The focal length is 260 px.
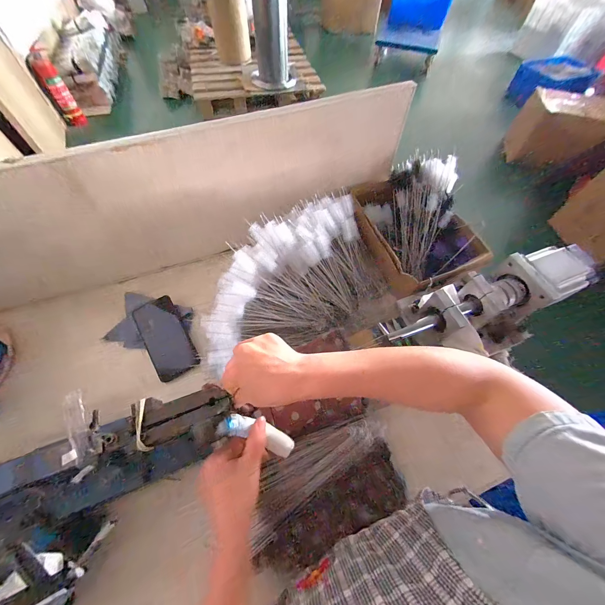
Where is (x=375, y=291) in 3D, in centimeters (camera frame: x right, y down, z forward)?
(15.5, -2.5, 56.5)

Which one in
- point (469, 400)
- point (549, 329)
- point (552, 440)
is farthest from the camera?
point (549, 329)

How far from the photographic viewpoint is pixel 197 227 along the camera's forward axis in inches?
24.06

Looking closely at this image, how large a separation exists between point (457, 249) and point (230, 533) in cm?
59.4

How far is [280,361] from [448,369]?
0.586 feet

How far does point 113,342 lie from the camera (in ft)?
1.701

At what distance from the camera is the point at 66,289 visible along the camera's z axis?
0.544 m

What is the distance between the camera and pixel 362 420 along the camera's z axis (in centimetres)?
43.1

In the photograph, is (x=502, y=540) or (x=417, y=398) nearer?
(x=502, y=540)

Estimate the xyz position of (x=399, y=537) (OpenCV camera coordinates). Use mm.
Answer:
(93, 226, 254)

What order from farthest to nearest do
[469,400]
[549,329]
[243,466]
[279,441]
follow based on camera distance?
[549,329] → [279,441] → [243,466] → [469,400]

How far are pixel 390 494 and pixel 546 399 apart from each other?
0.262 meters

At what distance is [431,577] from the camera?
0.207m

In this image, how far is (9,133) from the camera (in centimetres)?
153.6

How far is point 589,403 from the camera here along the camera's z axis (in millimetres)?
394

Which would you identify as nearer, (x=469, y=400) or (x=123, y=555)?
(x=469, y=400)

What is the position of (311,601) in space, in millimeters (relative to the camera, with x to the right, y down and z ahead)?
(9, 272, 241)

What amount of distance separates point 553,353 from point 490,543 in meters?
0.329

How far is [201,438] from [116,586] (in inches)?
11.84

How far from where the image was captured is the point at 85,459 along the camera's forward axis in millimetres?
295

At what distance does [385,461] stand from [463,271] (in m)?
0.371

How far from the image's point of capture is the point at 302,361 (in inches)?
11.32

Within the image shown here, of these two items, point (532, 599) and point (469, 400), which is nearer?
point (532, 599)
